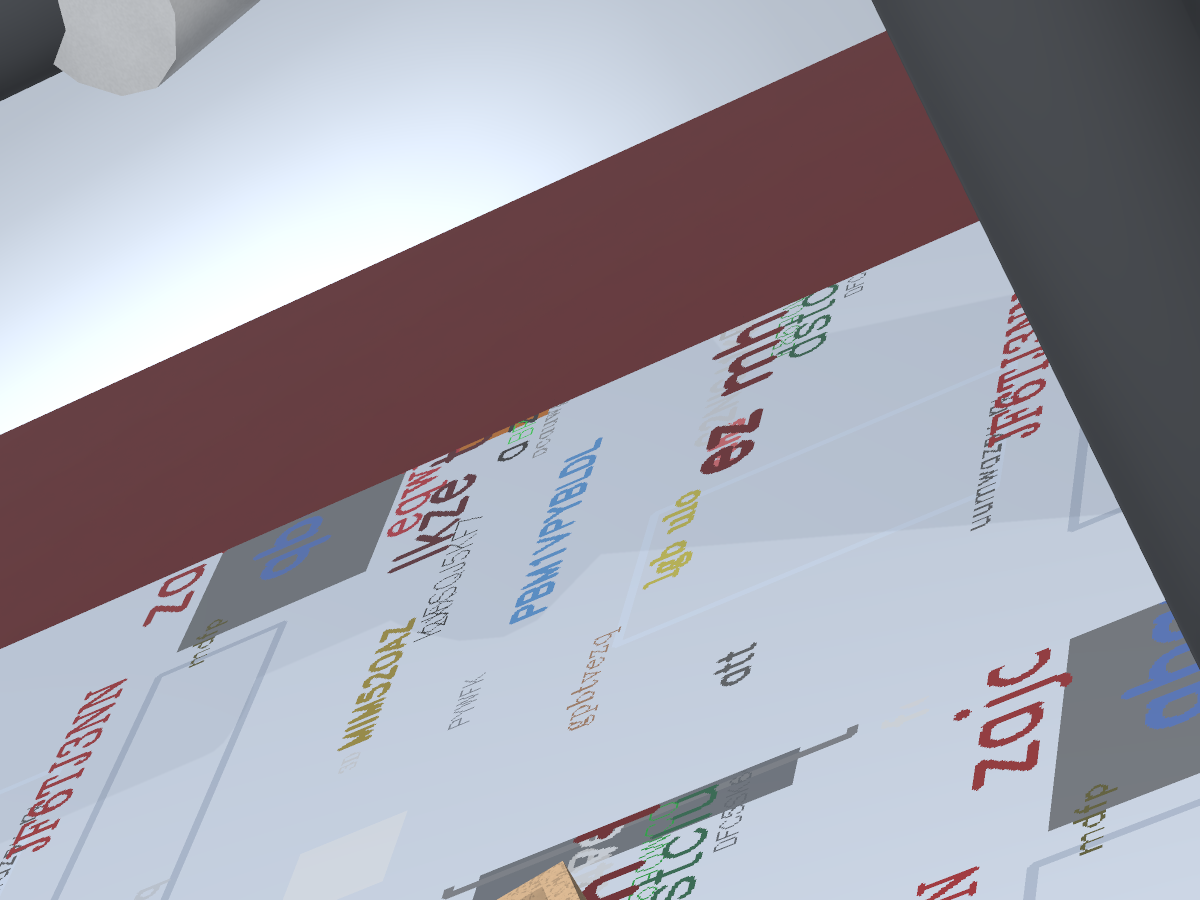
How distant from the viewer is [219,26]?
36.54 inches

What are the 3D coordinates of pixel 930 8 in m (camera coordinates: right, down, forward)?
(0.044, -0.058, 0.608)

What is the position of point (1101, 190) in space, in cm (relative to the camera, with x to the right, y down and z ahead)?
(6.7, -3.5, 61.5)

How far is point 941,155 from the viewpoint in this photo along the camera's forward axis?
15.140 ft

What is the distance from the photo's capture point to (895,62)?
4.947 metres

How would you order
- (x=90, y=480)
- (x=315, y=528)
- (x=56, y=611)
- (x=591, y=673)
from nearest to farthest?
(x=591, y=673), (x=315, y=528), (x=56, y=611), (x=90, y=480)

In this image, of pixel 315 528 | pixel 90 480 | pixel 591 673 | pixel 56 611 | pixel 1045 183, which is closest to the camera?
pixel 1045 183

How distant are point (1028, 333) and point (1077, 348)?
2.636 feet

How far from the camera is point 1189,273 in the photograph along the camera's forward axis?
2.033 feet

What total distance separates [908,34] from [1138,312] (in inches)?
1.93

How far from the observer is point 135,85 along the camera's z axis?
929 mm

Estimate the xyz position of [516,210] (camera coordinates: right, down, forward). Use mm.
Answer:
(-94, -269, 5180)

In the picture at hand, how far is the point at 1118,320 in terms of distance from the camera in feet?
2.047

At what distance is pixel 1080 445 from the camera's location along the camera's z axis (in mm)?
1337

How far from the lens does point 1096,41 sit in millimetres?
607

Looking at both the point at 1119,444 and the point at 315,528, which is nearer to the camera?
the point at 1119,444

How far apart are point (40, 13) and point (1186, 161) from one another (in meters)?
0.370

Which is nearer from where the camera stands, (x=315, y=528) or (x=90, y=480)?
(x=315, y=528)

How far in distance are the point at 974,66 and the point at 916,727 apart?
0.634 meters

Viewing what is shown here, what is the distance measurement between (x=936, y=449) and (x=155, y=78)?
0.508 m

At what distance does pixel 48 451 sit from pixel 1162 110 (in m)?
4.734

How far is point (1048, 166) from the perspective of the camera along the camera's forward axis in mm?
614
